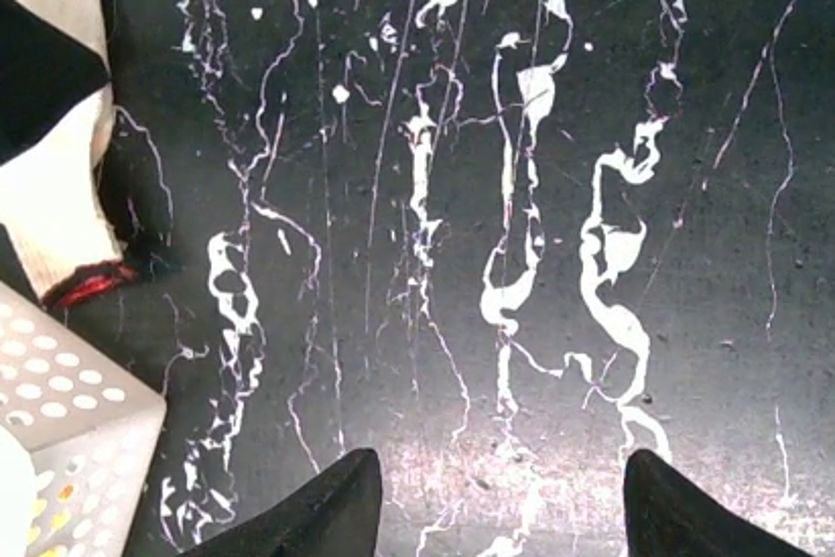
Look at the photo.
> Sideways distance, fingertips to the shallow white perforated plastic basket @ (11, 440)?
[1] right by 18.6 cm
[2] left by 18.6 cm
2
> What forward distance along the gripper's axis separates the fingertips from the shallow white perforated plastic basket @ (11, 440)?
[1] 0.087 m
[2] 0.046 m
1
